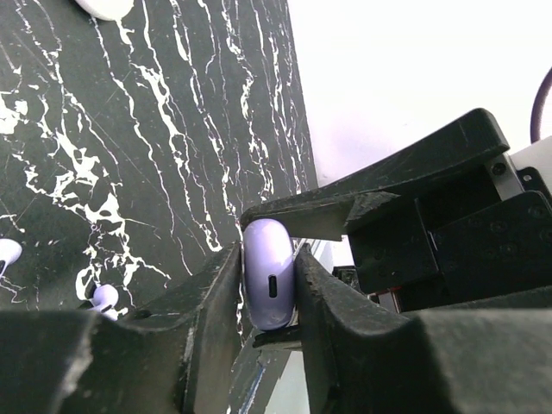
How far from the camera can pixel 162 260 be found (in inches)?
11.43

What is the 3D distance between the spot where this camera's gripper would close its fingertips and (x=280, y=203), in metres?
0.026

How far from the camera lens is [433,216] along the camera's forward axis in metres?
0.175

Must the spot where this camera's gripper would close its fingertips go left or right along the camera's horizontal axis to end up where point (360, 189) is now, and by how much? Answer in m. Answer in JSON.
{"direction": "right", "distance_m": 0.044}

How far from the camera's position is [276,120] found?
0.524 metres

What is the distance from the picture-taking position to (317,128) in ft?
2.316

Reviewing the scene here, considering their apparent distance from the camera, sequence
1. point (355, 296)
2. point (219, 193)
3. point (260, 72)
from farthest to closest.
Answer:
point (260, 72) > point (219, 193) > point (355, 296)

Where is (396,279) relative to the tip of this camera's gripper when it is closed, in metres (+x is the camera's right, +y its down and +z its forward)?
(0.069, 0.018, 0.030)

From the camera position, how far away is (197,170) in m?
0.339

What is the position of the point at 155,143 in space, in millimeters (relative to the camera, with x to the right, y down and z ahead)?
(-97, -56, 286)

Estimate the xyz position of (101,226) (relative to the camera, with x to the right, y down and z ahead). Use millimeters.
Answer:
(-118, 12, 236)

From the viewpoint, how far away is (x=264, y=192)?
0.479 meters

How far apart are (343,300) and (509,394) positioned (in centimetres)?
5.6

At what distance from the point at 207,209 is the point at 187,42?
0.540ft

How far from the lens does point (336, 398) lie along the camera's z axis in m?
0.062

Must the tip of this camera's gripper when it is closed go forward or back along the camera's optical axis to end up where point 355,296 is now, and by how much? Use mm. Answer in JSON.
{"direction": "back", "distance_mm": 61}

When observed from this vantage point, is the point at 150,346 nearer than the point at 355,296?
Yes

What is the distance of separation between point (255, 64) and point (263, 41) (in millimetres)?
49

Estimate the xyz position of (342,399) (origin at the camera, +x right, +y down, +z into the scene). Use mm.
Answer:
(13, 33, 58)

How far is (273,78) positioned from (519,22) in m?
0.391

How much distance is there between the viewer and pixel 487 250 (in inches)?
5.78

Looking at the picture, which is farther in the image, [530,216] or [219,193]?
[219,193]

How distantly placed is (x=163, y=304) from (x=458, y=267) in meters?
0.135

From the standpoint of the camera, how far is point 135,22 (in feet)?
0.877

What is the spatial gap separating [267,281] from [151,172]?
7.47 inches

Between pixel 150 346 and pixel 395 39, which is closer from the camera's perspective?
pixel 150 346

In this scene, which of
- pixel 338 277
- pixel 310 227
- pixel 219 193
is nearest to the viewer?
pixel 310 227
